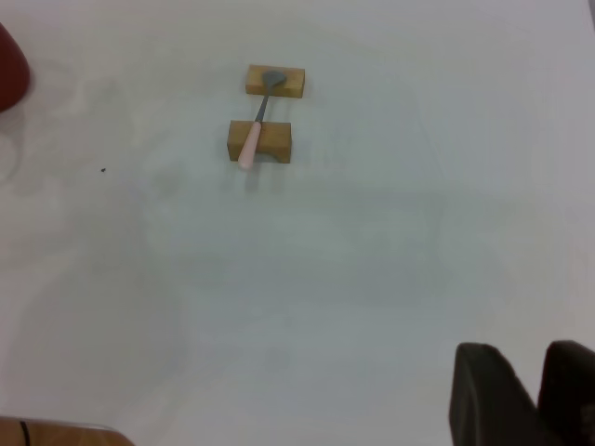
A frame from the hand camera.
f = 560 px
depth from camera for point (366, 325)
Roughly is fine. Reply in plain English.
Answer: Maybe 0.47 m.
I want the depth gap: how far behind point (262, 224) is point (243, 56)? Roughly is fine. Reply in plain English.
Answer: Roughly 0.10 m farther from the camera.
What depth would a depth sensor at the camera report for point (287, 190)? Roughly is fine. Reply in plain English.
Answer: Somewhere near 0.54 m.
Tell me how far into the scene point (496, 54) sits, measured from the camera. Roughly is fine. Reply in plain English.
Answer: Point (496, 54) sits about 0.62 m away.
Can you tell how far point (346, 172) is from the camera? Roughly is fine. Reply in plain English.
Answer: Looks like 0.55 m.
Compute the depth of point (497, 153) in camera coordinates. Roughly is fine. Reply in plain English.
Answer: Depth: 0.55 m.
